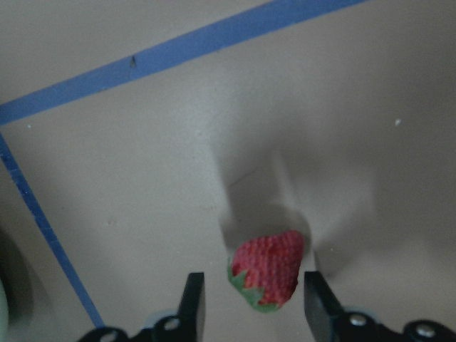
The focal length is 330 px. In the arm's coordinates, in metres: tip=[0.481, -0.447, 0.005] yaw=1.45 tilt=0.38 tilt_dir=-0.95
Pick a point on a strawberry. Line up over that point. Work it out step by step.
Strawberry: pixel (263, 270)
Spot straight below the gripper: (254, 291)
Gap right in the picture ~ 0.007 m
Gap up in the picture ~ 0.020 m
Picture right, in the arm's axes = (cos(yaw), sin(yaw)) = (cos(1.45), sin(1.45)) = (0.121, 0.993)
Picture up, in the arm's axes = (-sin(yaw), cos(yaw)) = (-0.993, 0.121)
Move = gap right * picture right + gap up * picture up = 0.007 * (0.121, 0.993) + 0.020 * (-0.993, 0.121) = (-0.019, 0.009) m
New position = tip + move = (0.481, -0.447) + (-0.019, 0.009) = (0.462, -0.438) m
Length of the move = sqrt((-0.019)**2 + 0.009**2) = 0.021 m
Lined up before moving (within 0.02 m)? 0.021 >= 0.02, so no
